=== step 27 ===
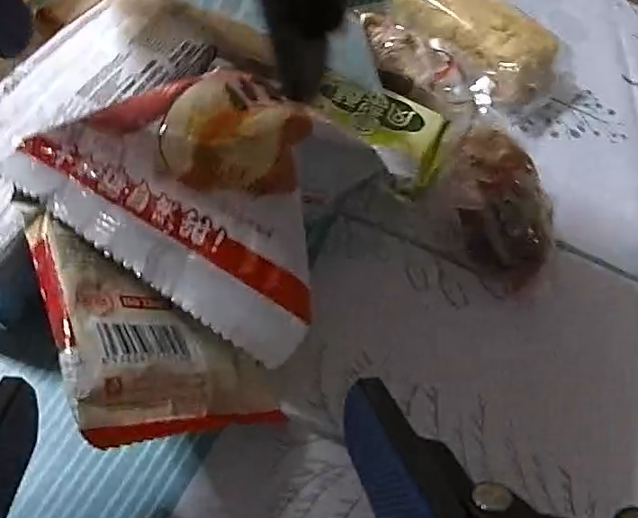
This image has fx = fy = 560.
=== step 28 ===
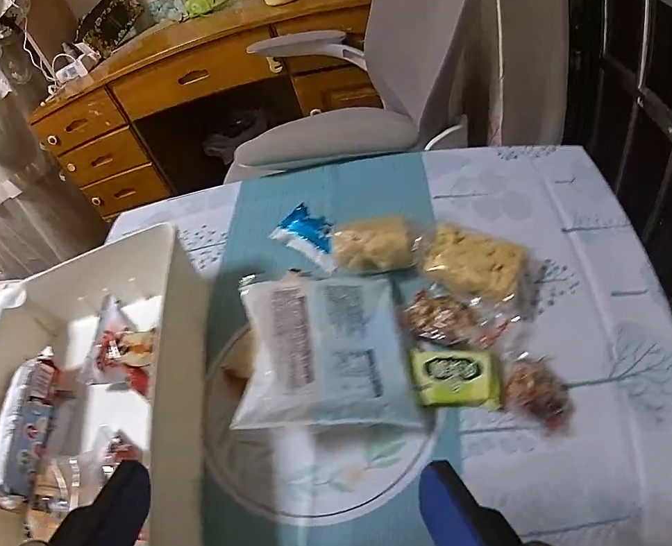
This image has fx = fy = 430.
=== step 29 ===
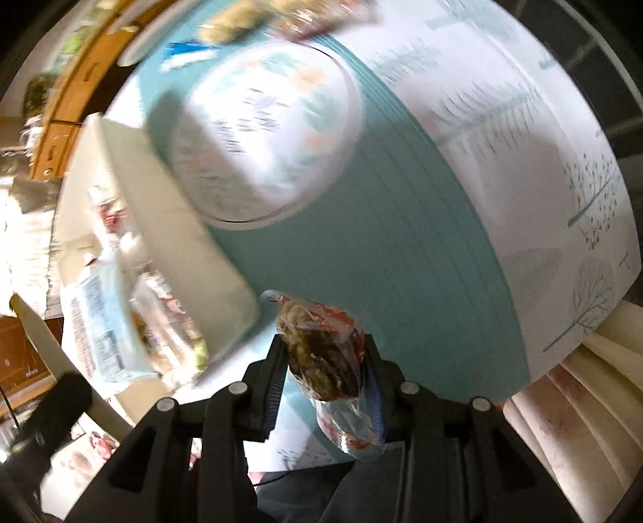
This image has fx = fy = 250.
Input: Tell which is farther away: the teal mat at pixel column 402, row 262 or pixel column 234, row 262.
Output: pixel column 234, row 262
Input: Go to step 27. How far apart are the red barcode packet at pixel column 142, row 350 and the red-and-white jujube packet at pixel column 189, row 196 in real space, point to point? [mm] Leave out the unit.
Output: 43
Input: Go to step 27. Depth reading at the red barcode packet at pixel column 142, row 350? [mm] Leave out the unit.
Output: 132
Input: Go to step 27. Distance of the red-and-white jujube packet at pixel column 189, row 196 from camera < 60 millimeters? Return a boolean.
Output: false
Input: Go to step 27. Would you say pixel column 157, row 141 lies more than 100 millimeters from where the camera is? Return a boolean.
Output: true
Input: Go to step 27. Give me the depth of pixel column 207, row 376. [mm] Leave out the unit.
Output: 141
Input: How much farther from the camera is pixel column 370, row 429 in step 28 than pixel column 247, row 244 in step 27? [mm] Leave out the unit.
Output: 157
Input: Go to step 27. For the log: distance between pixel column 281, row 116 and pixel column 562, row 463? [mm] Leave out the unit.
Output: 159
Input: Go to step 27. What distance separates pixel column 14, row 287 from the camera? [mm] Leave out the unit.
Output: 154
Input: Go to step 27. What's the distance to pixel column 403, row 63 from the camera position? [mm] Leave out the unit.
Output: 250
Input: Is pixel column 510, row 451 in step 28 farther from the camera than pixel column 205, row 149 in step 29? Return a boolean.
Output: true
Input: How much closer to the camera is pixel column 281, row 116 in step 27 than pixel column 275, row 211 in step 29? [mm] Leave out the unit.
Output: 65
